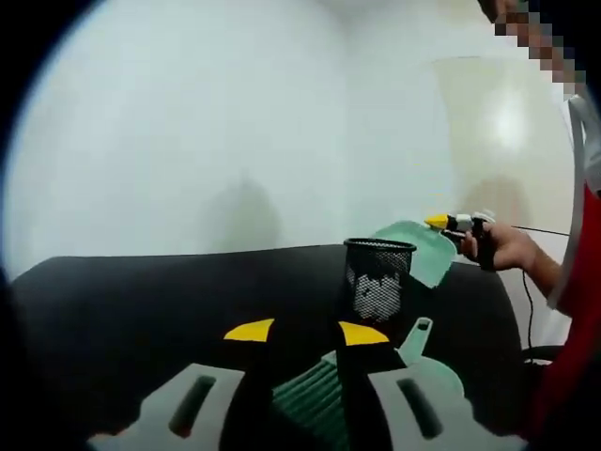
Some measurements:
**depth from camera for point <185, 236>
Answer in a sentence.**
It's roughly 20.2 inches from the lens.

**What depth would a depth sensor at the camera report for point <428, 323>? Answer in a sentence.**
The camera is 7.4 inches from point <428, 323>.

**Estimate the distance from the camera to point <332, 254>. Answer in a sentence.**
It's 26.7 inches away.

**Relative to the camera, is point <204, 226> nearer than point <429, 168>? Return a boolean.**
True

**Tell me the distance from the viewpoint to point <177, 190>. Tell me briefly.**
Maybe 18.9 inches.

